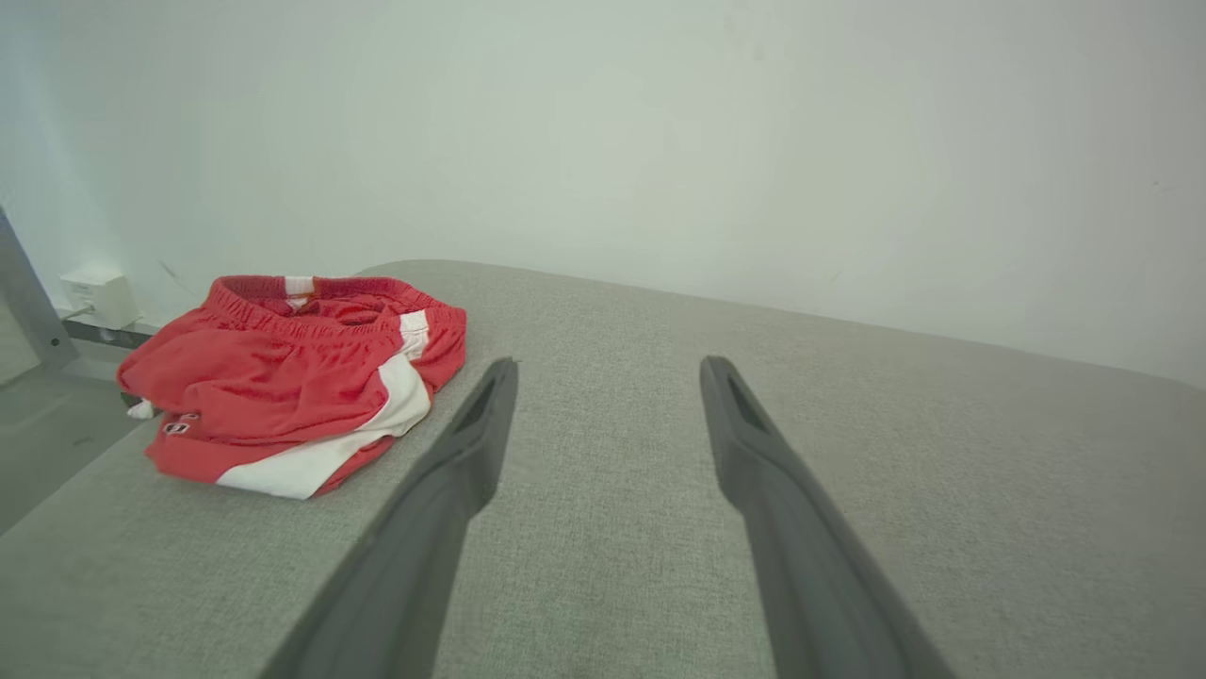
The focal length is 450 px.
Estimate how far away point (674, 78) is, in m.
0.53
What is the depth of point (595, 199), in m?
0.60
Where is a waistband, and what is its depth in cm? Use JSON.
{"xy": [311, 287], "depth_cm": 35.7}
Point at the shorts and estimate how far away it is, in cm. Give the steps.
Pixel: (292, 386)
Edges: (119, 385), (440, 389)
Span in the image = sqrt((440 - 119)^2 + (389 - 385)^2) = 321 px
Real span ≈ 18.5 cm
Depth = focal length * real span / span in the image = 450 * 18.5 / 321 = 25.9 cm
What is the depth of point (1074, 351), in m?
0.64
